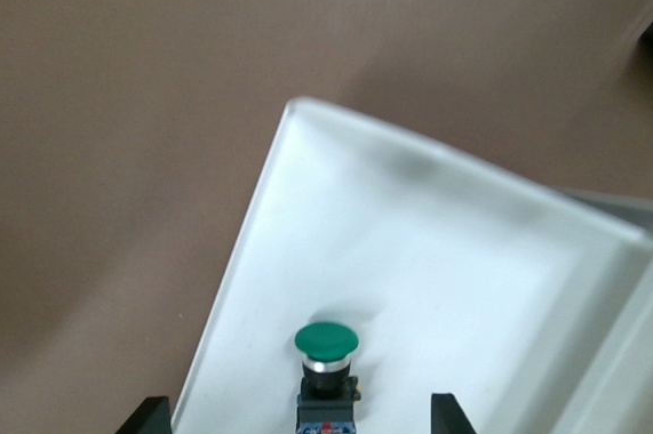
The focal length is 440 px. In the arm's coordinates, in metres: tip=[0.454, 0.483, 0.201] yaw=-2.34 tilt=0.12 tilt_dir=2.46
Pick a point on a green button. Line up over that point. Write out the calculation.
Green button: pixel (325, 342)
Where the gripper would land: (308, 292)
Gap right in the image ≈ 0.010 m
Gap up in the image ≈ -0.023 m
Image right, in the arm's axes = (cos(yaw), sin(yaw)) = (cos(-2.34), sin(-2.34)) = (-0.696, -0.718)
Image up, in the arm's axes = (-sin(yaw), cos(yaw)) = (0.718, -0.696)
Move = gap right × image right + gap up × image up = 0.010 × (-0.696, -0.718) + (-0.023) × (0.718, -0.696) = (-0.023, 0.009) m
New position = tip + move = (0.454, 0.483) + (-0.023, 0.009) = (0.431, 0.492) m
Length of the move = √((-0.023)² + 0.009²) = 0.025 m
Lined up to begin with (within 0.02 m)? 0.025 ≥ 0.02, so no
